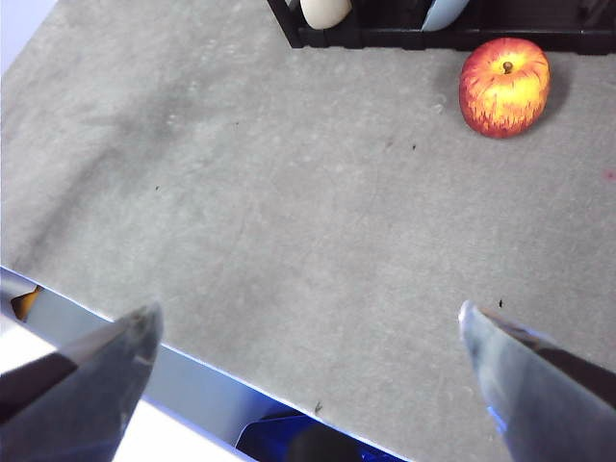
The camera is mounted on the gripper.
Measure the apple located at (x=504, y=87) to the point at (x=118, y=262), straight line. -> 42.9 centimeters.
distance from camera to the apple located at (x=504, y=87)? -> 33.7 centimeters.
Depth-wise, how much farther is the point at (x=226, y=112) than the point at (x=330, y=194)? -> 10.8 centimeters.
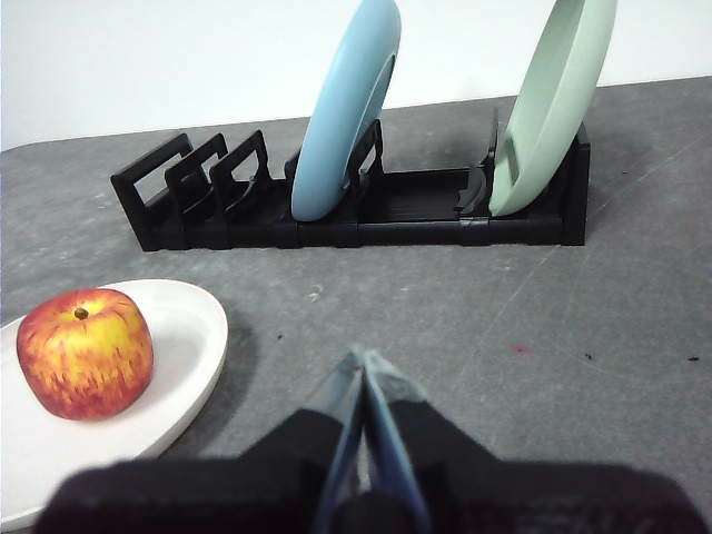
Measure the plate rack located at (x=367, y=217) to the red apple located at (x=85, y=352), straight line. -> 25.3 centimeters.
distance from camera to the plate rack located at (x=367, y=217)? -> 45.3 centimeters.
